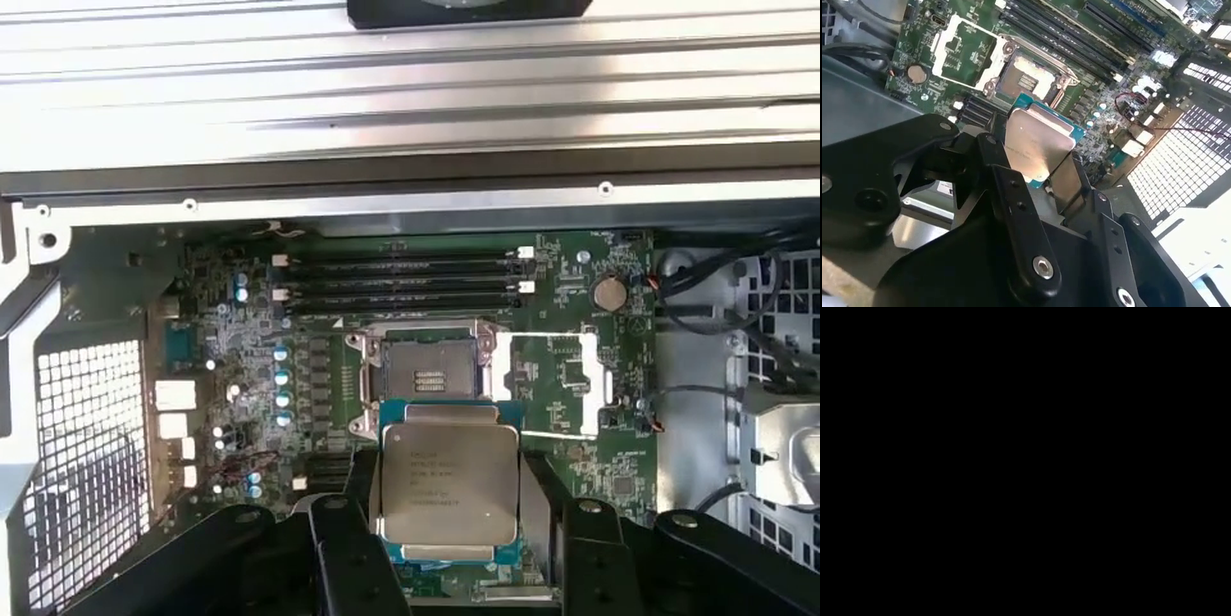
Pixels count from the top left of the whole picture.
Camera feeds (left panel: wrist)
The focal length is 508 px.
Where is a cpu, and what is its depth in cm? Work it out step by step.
Pixel: (447, 485)
Edges: (444, 562), (448, 404)
Apparent span = sqrt((448 - 444)^2 + (562 - 404)^2) = 158 px
Actual span: about 4.9 cm
Distance from the camera = focal length * actual span / apparent span = 508 * 4.9 / 158 = 15.8 cm
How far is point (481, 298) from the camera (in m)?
0.316
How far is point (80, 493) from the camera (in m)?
0.230
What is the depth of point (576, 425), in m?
0.320
